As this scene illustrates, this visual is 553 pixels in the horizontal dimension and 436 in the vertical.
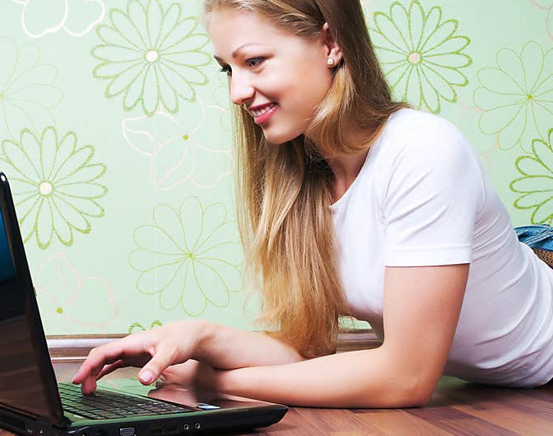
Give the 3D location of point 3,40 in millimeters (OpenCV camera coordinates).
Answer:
(-693, -451, 1994)

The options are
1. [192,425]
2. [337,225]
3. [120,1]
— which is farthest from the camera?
[120,1]

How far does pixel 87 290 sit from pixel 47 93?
51cm

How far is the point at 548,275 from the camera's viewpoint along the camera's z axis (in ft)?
4.83

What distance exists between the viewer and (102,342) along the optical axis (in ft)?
6.63

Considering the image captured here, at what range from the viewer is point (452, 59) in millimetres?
2152

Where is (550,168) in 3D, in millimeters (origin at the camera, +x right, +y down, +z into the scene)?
(757, -137, 2206)

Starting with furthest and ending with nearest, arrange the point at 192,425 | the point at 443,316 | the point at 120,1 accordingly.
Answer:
the point at 120,1
the point at 443,316
the point at 192,425

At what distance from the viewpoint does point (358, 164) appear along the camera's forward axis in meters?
1.34

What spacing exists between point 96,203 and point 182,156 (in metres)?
0.25

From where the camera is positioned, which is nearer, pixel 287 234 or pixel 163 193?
pixel 287 234

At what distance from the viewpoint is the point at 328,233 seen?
1.39 meters

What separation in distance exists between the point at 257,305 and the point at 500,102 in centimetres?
86

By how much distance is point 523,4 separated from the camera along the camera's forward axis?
2.18 metres

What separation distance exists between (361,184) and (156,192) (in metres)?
0.87

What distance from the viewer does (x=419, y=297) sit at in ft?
3.68

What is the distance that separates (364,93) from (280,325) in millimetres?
467

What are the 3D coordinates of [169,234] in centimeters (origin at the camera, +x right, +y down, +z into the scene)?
(-28, 4, 205)

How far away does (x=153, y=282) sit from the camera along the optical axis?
2.04 meters

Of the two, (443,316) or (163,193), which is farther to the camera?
(163,193)

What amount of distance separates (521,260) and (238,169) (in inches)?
21.3

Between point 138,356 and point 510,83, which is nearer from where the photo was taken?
point 138,356

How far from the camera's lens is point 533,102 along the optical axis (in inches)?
86.3
